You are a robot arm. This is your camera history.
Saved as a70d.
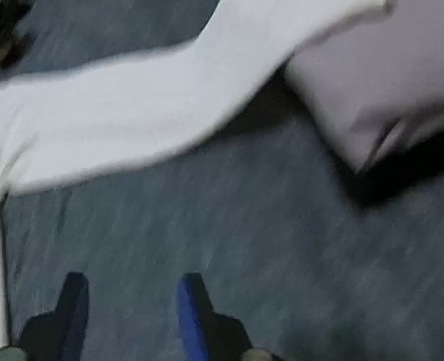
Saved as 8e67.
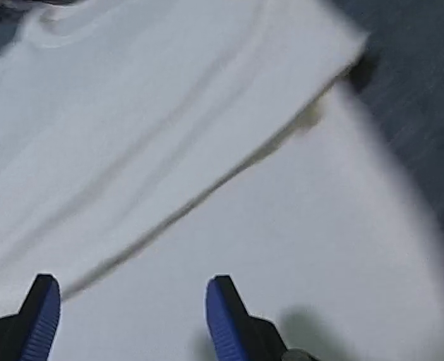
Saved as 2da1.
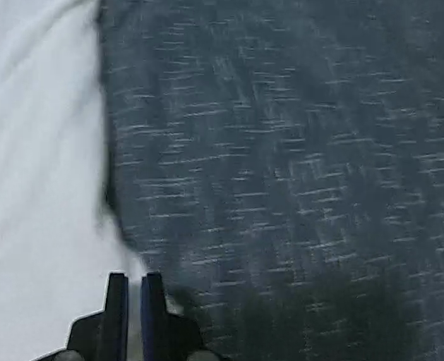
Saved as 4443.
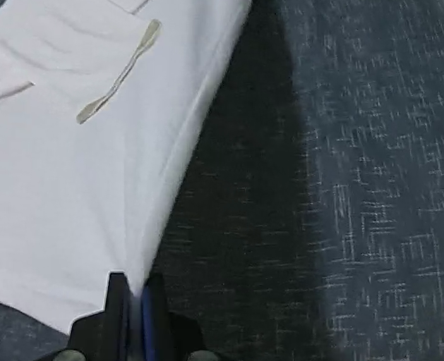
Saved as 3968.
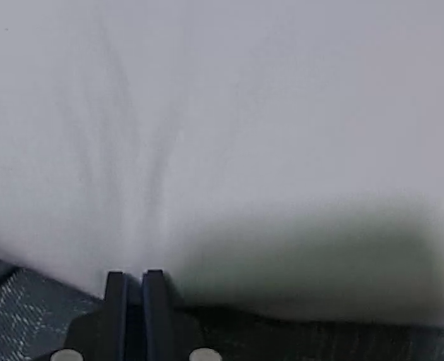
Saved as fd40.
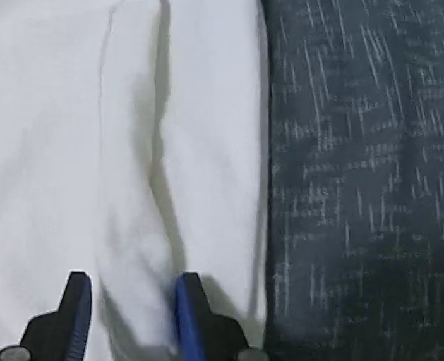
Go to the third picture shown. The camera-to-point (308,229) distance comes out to 16 centimeters.
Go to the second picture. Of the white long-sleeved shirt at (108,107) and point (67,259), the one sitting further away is the white long-sleeved shirt at (108,107).
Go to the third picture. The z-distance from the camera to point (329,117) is 18 centimeters.
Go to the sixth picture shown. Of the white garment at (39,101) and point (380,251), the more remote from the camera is the white garment at (39,101).
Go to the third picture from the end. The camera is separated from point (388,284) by 21 centimeters.
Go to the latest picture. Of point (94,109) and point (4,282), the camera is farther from point (94,109).
